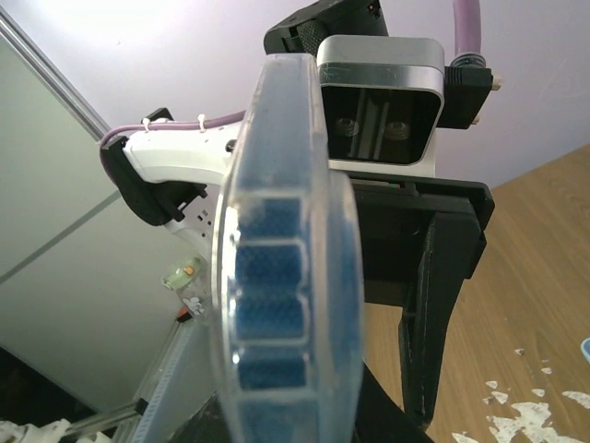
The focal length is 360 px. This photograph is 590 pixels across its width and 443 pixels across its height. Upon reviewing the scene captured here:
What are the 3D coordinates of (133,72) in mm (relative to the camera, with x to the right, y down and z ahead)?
(-322, -297, 707)

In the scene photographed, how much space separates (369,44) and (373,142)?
1.46 inches

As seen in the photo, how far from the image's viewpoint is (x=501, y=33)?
1.990ft

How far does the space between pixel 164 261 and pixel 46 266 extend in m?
0.357

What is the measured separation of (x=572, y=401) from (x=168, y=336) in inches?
36.29

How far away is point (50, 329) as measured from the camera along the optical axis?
1155 millimetres

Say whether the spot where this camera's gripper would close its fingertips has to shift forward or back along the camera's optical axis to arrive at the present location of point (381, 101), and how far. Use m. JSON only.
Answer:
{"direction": "forward", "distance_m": 0.023}

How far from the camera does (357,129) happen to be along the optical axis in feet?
0.456

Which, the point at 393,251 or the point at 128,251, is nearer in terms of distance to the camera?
the point at 393,251

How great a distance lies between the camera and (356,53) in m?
0.120

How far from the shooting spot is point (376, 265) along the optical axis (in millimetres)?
174

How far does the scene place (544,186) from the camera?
607mm

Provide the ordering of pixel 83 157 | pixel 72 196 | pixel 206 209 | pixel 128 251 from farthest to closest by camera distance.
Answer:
pixel 128 251
pixel 72 196
pixel 83 157
pixel 206 209

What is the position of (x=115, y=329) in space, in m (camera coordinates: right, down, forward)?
(-0.568, 0.336, 1.125)

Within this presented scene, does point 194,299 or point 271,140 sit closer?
point 271,140

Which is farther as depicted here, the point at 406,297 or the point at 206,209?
the point at 206,209

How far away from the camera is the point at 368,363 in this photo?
54.3 centimetres

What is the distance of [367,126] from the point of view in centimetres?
13.6

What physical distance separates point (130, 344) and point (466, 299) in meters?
1.040

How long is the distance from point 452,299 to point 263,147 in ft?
0.332

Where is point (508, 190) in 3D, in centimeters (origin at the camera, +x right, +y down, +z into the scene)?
(38.9, -5.9, 65.6)

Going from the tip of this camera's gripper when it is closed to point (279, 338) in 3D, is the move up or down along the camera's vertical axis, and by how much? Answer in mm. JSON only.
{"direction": "up", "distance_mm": 16}

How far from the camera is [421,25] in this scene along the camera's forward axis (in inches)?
24.08

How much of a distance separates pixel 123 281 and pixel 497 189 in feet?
3.180

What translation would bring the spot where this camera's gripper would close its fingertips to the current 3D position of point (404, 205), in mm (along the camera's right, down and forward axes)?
(44, -40, 54)

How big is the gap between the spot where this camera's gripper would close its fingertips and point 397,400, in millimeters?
443

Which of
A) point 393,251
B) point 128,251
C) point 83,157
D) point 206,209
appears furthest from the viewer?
point 128,251
